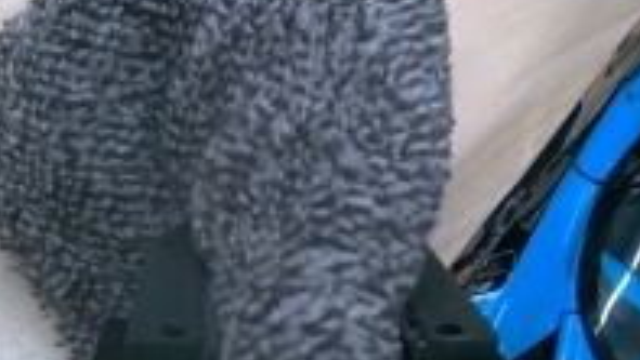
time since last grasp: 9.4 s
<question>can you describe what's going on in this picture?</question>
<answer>a fuzzy grey fabric item fills much of the view, sitting right at the gripper's dark jaws. behind it is a pale surface, and on the right there's a shiny bright blue and black object that's only partly in view.</answer>
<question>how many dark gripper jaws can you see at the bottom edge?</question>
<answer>two jaws</answer>
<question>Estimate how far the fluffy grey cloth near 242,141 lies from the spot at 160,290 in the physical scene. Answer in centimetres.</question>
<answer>About 2.0 cm apart.</answer>
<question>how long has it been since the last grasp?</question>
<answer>it's been 9.4 s since the last grasp.</answer>
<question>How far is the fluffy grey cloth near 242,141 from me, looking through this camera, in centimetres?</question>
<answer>About 8.5 cm from the camera.</answer>
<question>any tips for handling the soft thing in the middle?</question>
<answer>grip a good fold of it and lift slowly so the loose part doesn't snag on anything nearby.</answer>
